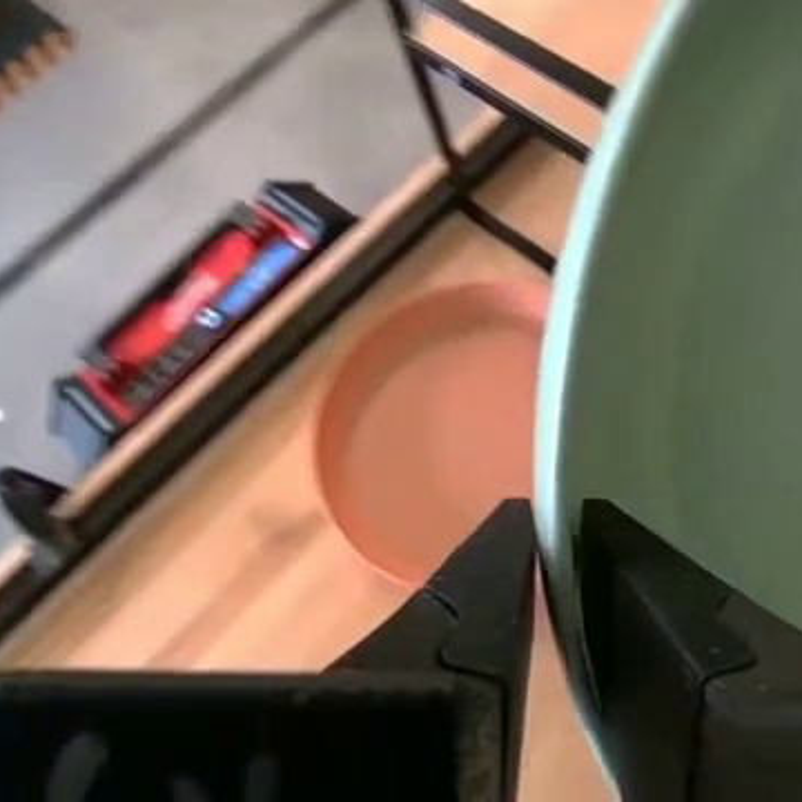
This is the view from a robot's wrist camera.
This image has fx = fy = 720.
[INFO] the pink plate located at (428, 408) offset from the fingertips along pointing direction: 307 mm
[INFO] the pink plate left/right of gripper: Left
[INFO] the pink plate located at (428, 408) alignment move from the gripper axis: Left: 53 mm and down: 92 mm
